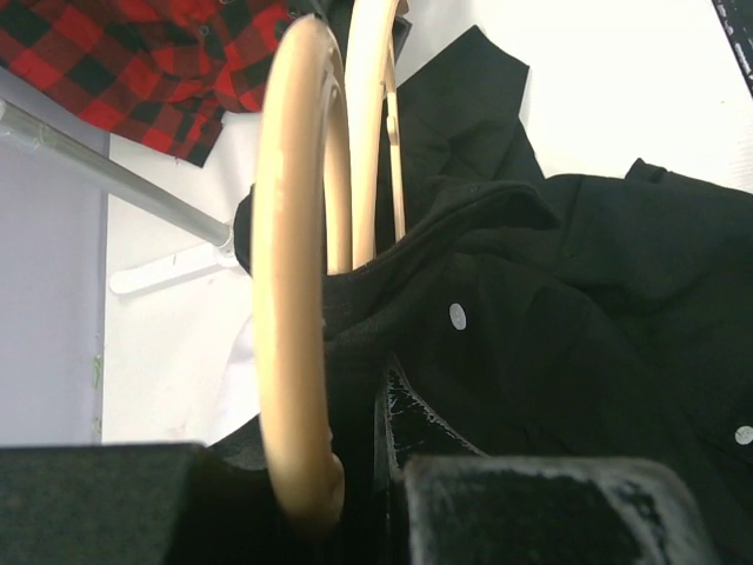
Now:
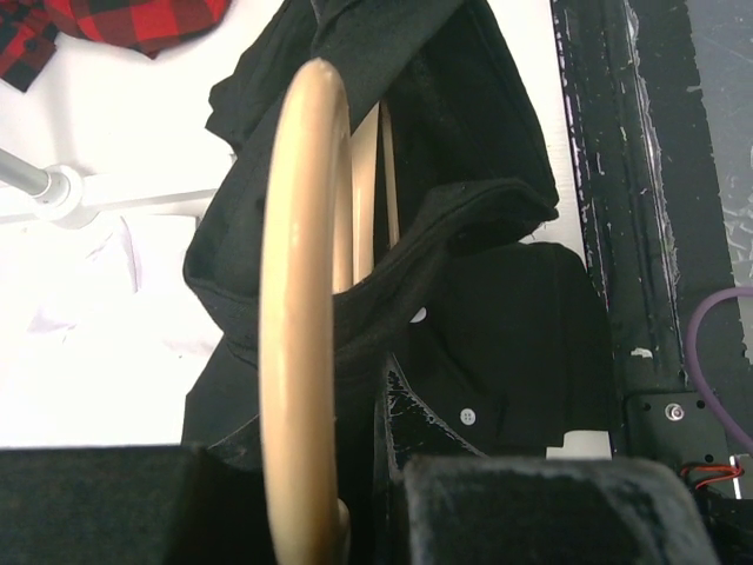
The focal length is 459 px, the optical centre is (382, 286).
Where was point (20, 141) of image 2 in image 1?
[202, 208]
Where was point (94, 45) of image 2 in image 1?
[252, 115]
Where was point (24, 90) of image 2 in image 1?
[201, 165]
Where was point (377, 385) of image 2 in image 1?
on the gripper
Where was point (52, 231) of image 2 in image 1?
[232, 278]
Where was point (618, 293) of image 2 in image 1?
out of view
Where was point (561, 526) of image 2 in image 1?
on the gripper
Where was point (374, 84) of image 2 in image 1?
moved
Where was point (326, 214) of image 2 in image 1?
moved
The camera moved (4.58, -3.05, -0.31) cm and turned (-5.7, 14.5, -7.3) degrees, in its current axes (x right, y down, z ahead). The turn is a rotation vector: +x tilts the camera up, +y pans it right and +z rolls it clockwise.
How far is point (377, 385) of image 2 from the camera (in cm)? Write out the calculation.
Same point in image 1: it moves with the camera, so can't triangulate
Estimated depth ≈ 11.0 cm
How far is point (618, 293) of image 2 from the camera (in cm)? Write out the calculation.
Same point in image 1: out of view, so can't triangulate
Estimated depth ≈ 37.8 cm
